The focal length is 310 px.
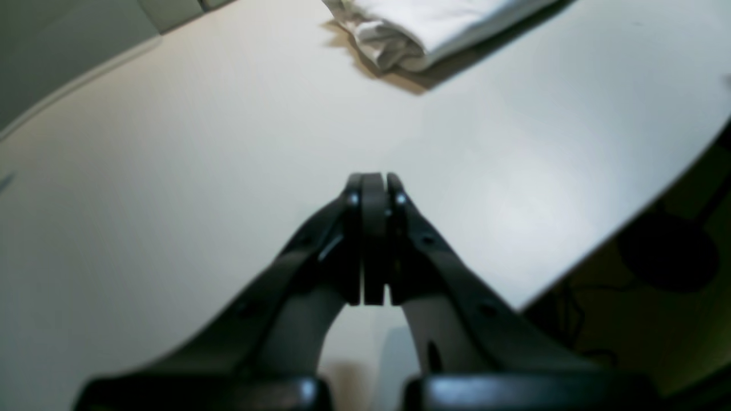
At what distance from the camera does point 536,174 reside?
201mm

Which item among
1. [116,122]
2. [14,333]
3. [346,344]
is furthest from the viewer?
[116,122]

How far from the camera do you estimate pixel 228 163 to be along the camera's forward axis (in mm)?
278

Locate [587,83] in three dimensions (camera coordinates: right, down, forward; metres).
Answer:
(0.167, -0.097, 0.238)

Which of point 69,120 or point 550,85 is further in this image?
point 69,120

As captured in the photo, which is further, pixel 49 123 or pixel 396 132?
pixel 49 123

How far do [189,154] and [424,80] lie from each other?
236mm

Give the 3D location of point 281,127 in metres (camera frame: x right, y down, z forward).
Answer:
(-0.084, -0.076, 0.288)

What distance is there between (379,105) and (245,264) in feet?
0.565

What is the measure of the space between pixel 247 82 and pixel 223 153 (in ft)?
0.377

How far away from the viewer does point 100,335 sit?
0.677 feet

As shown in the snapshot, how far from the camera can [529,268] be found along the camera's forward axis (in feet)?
0.552

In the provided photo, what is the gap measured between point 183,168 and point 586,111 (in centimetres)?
34.2

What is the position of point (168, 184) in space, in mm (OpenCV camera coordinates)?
(-187, -23, 284)

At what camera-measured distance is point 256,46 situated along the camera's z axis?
0.409 metres

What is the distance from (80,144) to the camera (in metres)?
0.393

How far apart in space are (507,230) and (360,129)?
144 millimetres

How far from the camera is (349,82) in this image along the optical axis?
30.4 cm

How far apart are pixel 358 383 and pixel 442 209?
11.3 cm

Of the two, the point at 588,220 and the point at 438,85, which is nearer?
the point at 588,220

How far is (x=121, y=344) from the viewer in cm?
19.7

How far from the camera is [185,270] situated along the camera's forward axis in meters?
0.219

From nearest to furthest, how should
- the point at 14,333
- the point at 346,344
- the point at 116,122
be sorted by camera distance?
1. the point at 346,344
2. the point at 14,333
3. the point at 116,122
